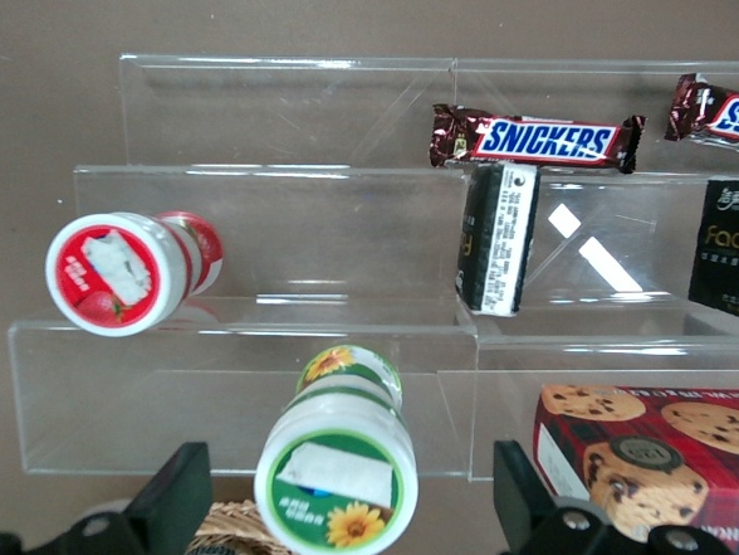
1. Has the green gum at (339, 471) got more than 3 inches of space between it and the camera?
yes
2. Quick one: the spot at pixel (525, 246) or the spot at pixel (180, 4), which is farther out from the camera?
the spot at pixel (180, 4)
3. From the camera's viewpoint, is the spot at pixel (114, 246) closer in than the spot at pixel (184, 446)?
no
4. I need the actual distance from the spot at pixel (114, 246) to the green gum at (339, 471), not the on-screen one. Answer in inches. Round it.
5 inches
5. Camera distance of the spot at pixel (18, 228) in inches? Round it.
15 inches
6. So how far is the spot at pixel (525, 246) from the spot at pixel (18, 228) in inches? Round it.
15 inches
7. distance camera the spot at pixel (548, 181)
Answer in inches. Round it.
14 inches
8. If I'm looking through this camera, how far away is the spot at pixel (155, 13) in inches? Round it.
14 inches
